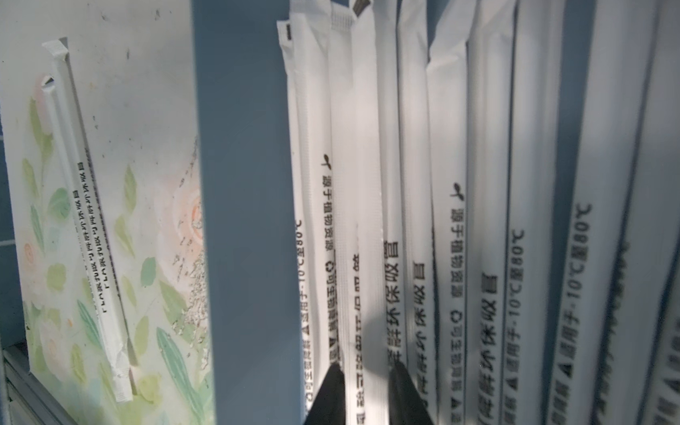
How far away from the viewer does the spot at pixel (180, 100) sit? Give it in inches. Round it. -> approx. 6 inches
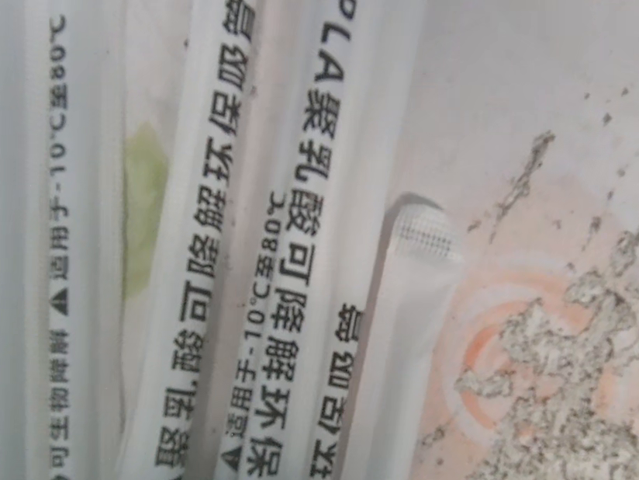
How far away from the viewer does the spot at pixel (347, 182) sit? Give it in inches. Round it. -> approx. 4 inches
